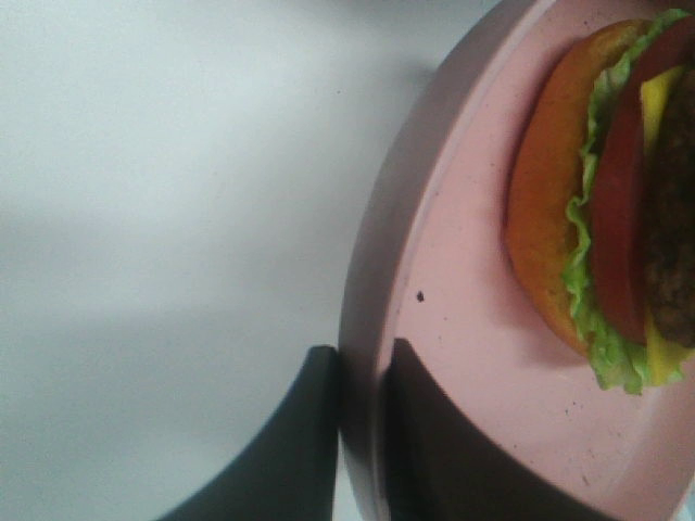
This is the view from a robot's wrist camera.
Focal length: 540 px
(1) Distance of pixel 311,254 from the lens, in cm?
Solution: I'd estimate 23.3 cm.
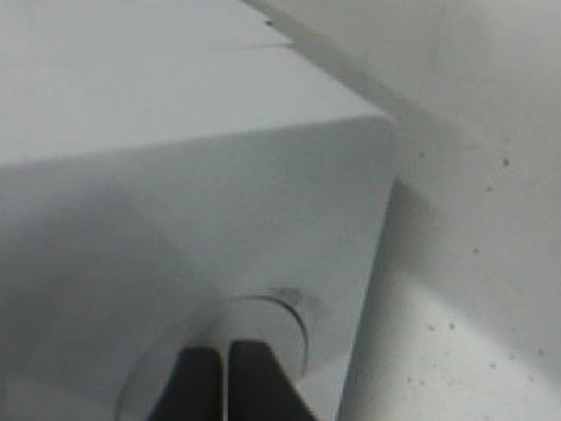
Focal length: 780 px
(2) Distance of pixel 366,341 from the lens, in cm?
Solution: I'd estimate 16.3 cm.
